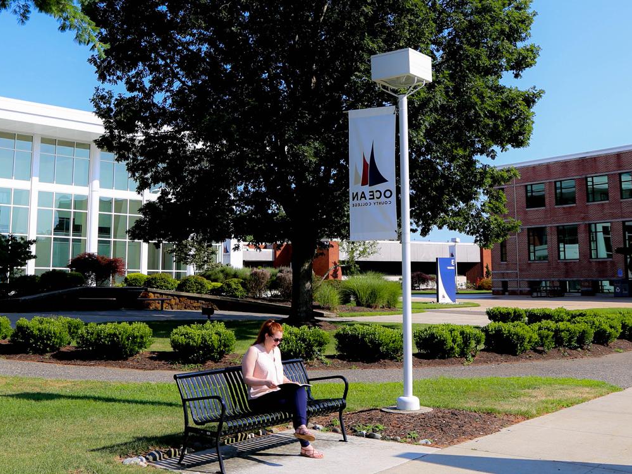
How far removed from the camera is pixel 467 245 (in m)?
79.7

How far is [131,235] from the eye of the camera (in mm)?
19986

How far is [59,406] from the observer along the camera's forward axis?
24.1ft

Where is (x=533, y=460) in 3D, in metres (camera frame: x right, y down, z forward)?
(1.75, 1.81, 5.40)

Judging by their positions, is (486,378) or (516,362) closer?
(486,378)

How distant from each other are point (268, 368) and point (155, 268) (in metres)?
36.6

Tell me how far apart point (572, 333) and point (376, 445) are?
30.7 ft

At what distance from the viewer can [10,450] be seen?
5221 mm

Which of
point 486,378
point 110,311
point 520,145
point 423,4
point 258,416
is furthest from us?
point 110,311

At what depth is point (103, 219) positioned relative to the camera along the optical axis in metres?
39.5

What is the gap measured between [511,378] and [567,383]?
820 mm

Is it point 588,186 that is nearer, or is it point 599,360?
point 599,360

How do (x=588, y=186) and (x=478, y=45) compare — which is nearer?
(x=478, y=45)

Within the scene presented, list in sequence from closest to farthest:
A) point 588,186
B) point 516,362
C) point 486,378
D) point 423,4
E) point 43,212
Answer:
point 486,378, point 516,362, point 423,4, point 43,212, point 588,186

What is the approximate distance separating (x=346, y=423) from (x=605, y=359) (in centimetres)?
826

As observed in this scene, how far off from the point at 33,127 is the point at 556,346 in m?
31.5

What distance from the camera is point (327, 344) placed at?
44.4ft

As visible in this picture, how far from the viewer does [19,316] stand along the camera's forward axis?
21.3 meters

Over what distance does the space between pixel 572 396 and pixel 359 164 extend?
13.5ft

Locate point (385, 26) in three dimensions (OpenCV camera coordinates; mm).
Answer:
(1678, -5182, 16151)

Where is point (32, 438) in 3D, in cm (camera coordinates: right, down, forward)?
(-259, 184, 571)

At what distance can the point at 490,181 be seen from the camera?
19497 mm

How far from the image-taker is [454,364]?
12019 mm
